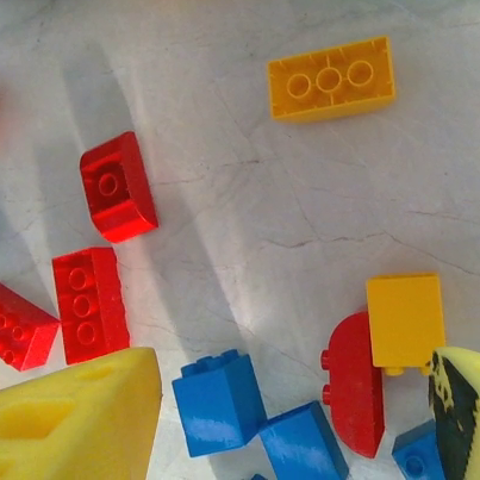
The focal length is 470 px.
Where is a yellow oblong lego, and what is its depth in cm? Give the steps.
Pixel: (331, 79)
Edges: (269, 97), (393, 70)
Apparent size = sqrt((393 - 269)^2 + (97 - 70)^2) = 127 px
True size: about 6.4 cm
Distance = focal length * true size / apparent size = 470 * 6.4 / 127 = 23.7 cm
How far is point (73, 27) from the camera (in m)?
0.324
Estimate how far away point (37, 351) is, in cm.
29.4
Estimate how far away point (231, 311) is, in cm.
26.6
